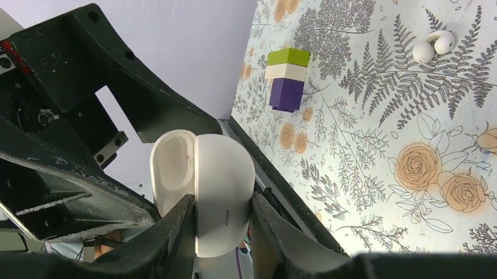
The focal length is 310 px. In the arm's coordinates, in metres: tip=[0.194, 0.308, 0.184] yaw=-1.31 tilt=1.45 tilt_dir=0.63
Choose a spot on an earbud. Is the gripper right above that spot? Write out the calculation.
Earbud: at (440, 36)
Where the gripper would land: (222, 200)
Offset right in the picture ≈ 0.014 m
Offset up in the picture ≈ 0.133 m
Picture right, in the arm's axes = (cos(yaw), sin(yaw)) = (cos(-1.31), sin(-1.31)) = (0.258, -0.966)
Picture up, in the arm's axes = (-sin(yaw), cos(yaw)) = (0.966, 0.258)
Move = offset right · picture right + offset up · picture up = 0.014 · (0.258, -0.966) + 0.133 · (0.966, 0.258) = (0.132, 0.021) m
New position = tip + move = (0.194, 0.308) + (0.132, 0.021) = (0.326, 0.329) m
Length of the move = √(0.132² + 0.021²) = 0.134 m
Lined up (within 0.02 m)? 0.134 ≥ 0.02, so no
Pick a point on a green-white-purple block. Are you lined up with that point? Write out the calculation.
Green-white-purple block: at (286, 88)
Where the gripper would land: (222, 200)
Offset right in the picture ≈ -0.174 m (measured in the arm's xy plane; from this camera angle, the point appears right of the landing spot)
Offset up in the picture ≈ 0.191 m
Picture right, in the arm's axes = (cos(yaw), sin(yaw)) = (cos(-1.31), sin(-1.31)) = (0.258, -0.966)
Picture up, in the arm's axes = (-sin(yaw), cos(yaw)) = (0.966, 0.258)
Move = offset right · picture right + offset up · picture up = -0.174 · (0.258, -0.966) + 0.191 · (0.966, 0.258) = (0.140, 0.217) m
New position = tip + move = (0.194, 0.308) + (0.140, 0.217) = (0.334, 0.525) m
Length of the move = √(0.140² + 0.217²) = 0.258 m
Lined up (within 0.02 m)? 0.258 ≥ 0.02, so no
